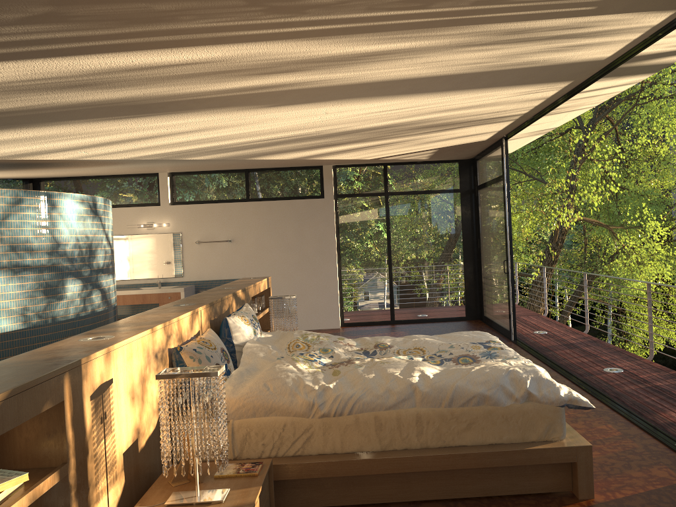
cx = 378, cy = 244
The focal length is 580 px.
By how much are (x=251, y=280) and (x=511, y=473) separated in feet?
11.8

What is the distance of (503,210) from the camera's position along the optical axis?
7265 millimetres

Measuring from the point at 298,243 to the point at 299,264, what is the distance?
1.05 feet

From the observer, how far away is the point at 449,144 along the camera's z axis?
6.70 meters

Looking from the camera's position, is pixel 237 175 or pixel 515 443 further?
pixel 237 175

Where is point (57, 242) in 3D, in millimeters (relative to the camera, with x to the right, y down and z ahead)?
(-1991, -13, 3617)

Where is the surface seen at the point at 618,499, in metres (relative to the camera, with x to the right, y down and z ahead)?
(1.19, 1.26, 2.88)

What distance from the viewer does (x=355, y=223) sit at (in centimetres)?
895

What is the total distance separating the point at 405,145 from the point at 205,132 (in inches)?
110

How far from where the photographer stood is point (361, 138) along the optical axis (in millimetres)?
5040

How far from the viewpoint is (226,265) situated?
8.78 m

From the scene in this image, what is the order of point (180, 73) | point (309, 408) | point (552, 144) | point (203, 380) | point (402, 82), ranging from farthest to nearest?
point (552, 144)
point (402, 82)
point (309, 408)
point (180, 73)
point (203, 380)

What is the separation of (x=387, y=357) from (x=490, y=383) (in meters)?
0.78

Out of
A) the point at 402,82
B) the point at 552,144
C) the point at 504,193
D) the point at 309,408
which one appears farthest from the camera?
the point at 552,144

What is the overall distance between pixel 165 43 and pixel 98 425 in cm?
142

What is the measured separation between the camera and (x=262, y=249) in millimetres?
8795

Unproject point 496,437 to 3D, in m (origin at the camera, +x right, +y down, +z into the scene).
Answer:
(0.60, 0.98, 2.97)

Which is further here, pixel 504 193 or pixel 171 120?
pixel 504 193

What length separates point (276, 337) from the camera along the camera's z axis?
4.32 meters

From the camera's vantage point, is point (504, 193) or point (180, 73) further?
point (504, 193)

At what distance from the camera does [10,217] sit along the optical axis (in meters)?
3.35

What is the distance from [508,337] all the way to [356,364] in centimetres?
434

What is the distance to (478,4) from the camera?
2369mm
